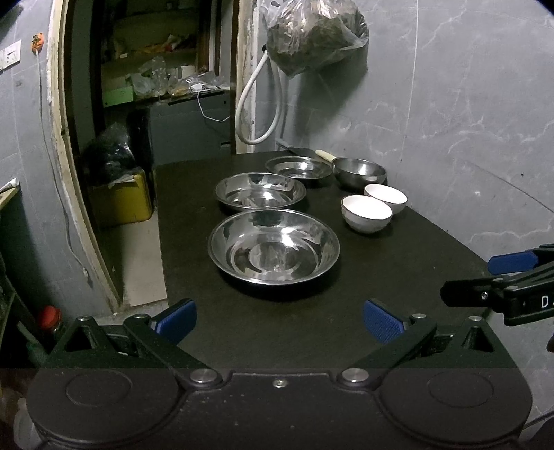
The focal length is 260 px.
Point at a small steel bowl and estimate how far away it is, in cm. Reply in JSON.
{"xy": [255, 189], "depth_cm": 47.3}
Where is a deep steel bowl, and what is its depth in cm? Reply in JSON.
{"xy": [274, 247], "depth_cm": 33.2}
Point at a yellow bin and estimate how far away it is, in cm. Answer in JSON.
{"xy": [118, 204], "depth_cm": 155.4}
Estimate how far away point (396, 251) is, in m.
0.351
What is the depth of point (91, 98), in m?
1.322
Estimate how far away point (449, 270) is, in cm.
31.3
